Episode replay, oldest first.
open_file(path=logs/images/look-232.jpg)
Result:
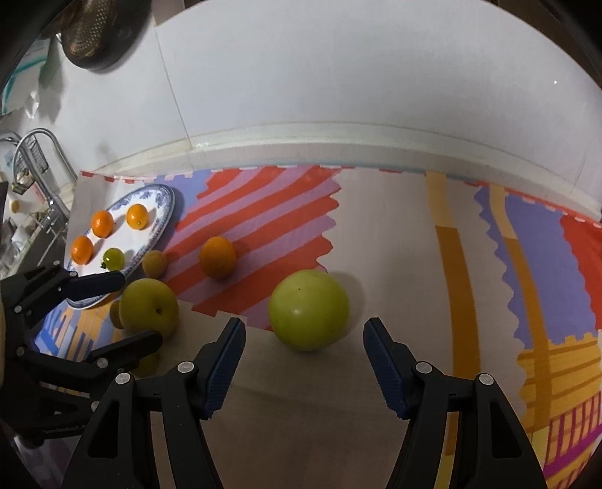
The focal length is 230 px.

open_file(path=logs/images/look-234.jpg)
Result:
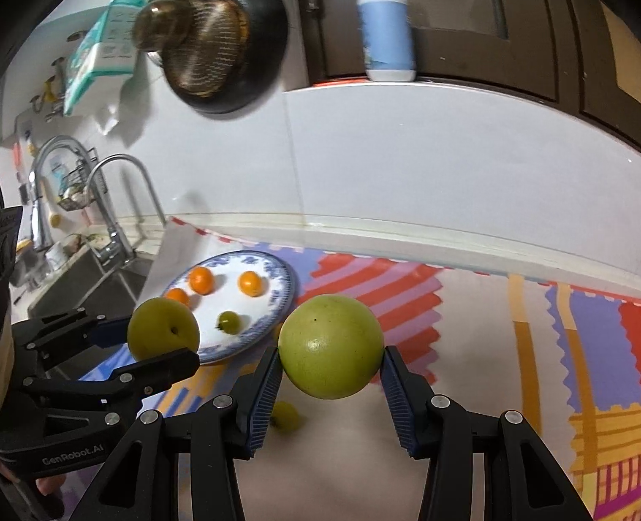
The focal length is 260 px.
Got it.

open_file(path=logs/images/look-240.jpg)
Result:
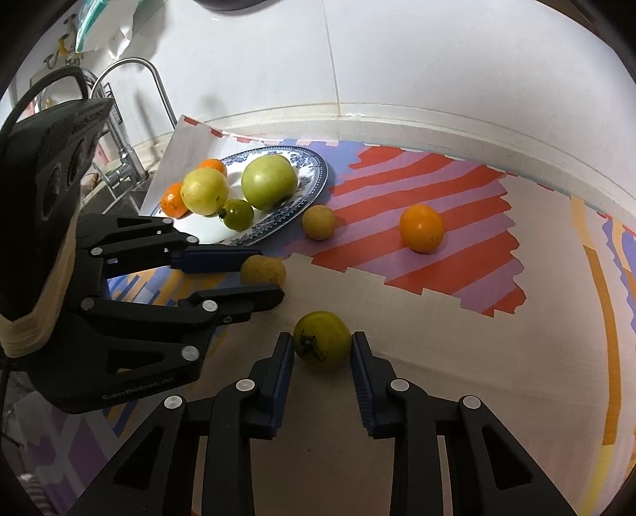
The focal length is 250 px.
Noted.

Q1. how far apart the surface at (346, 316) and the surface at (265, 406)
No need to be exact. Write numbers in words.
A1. eight centimetres

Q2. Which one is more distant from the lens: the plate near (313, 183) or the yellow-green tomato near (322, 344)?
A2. the plate

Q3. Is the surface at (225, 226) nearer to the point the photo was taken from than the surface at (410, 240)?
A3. no

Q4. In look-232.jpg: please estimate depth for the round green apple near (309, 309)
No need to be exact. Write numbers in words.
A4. twelve centimetres

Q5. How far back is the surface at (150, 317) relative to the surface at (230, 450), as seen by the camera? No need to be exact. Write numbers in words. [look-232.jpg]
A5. three centimetres

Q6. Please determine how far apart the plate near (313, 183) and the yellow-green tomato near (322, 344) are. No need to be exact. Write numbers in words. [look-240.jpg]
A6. sixteen centimetres

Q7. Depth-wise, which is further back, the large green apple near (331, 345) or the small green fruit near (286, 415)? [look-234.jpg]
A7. the small green fruit

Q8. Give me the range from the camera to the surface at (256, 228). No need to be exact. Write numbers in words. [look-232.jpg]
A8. twenty-two centimetres

